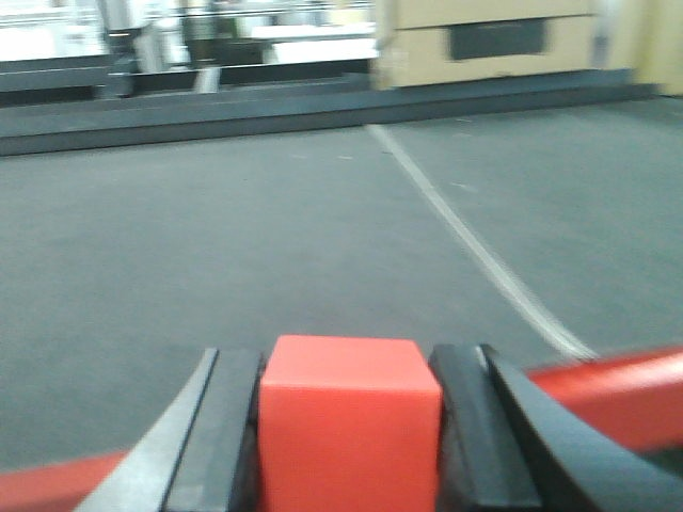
Prompt: Find the distance between pixel (5, 463) and the camera.
Response: 42.2 cm.

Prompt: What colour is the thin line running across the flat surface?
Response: Whitish grey

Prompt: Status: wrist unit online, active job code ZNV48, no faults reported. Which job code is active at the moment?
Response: ZNV48

Prompt: Depth reading at the gray tabletop located at (268, 234)?
Response: 75.4 cm.

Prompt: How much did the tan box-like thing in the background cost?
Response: I can't tell its price from the photo.

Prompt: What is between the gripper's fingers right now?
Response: A block-shaped object with a smooth, plain face is between the fingers.

